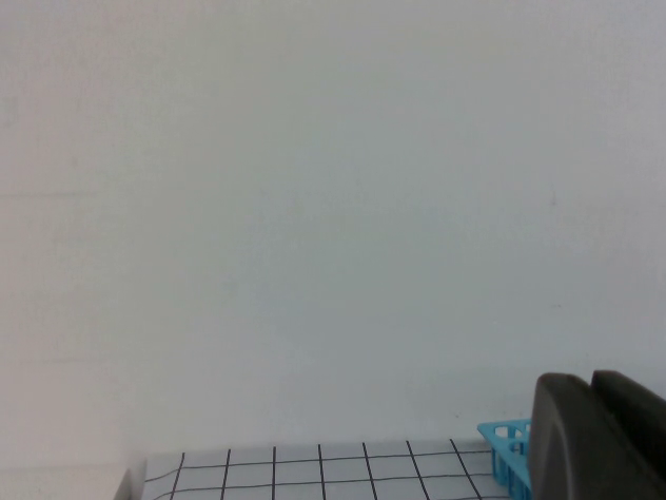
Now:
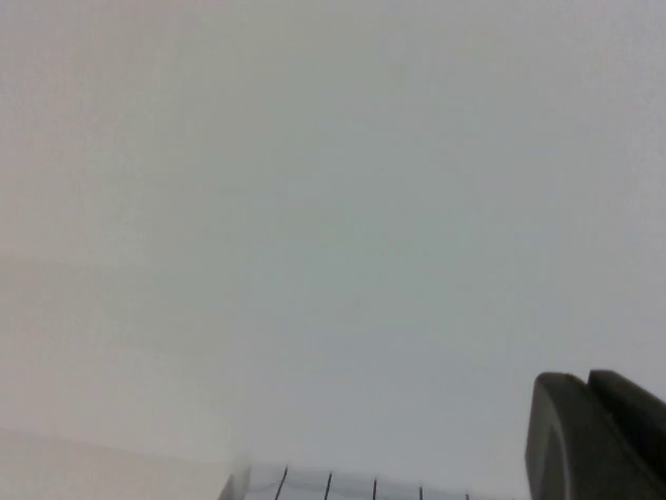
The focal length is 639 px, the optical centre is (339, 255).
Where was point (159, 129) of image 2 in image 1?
out of view
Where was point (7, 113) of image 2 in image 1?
out of view
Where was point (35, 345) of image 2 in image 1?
out of view
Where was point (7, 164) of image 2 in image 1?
out of view
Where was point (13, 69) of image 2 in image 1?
out of view
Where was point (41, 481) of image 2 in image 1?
out of view
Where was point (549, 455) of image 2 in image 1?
on the gripper
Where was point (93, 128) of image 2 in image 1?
out of view
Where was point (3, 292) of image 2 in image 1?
out of view
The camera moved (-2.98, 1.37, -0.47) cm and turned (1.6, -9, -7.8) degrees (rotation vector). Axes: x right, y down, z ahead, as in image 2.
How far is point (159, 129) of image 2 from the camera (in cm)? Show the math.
Same point in image 1: out of view, so can't triangulate
Depth ≈ 47.9 cm
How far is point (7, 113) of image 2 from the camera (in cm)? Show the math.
Same point in image 1: out of view, so can't triangulate
Depth ≈ 48.5 cm
